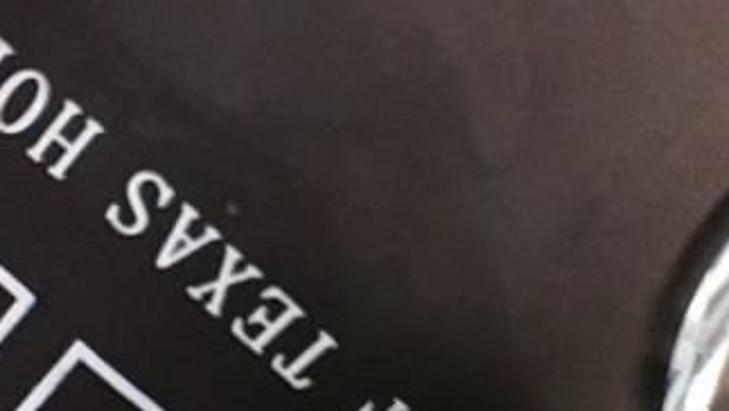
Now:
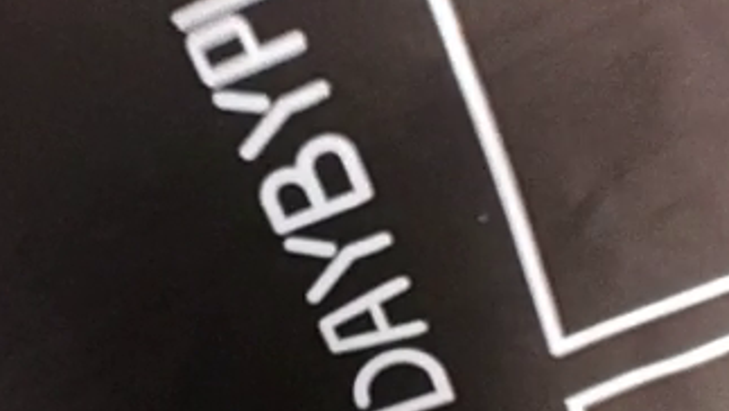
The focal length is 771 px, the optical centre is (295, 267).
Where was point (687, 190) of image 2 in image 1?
out of view
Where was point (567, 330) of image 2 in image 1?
out of view
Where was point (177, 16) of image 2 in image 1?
out of view
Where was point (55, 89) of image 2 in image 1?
out of view
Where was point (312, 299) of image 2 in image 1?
out of view
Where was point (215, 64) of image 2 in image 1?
out of view
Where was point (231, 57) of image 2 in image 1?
out of view
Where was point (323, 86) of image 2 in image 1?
out of view
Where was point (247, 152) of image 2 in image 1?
out of view
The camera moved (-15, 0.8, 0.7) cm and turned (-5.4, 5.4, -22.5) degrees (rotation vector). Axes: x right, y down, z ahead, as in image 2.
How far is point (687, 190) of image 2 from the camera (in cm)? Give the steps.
Same point in image 1: out of view, so can't triangulate
Depth: about 7.8 cm
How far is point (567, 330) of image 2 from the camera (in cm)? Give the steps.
Same point in image 1: out of view, so can't triangulate
Depth: about 8.4 cm
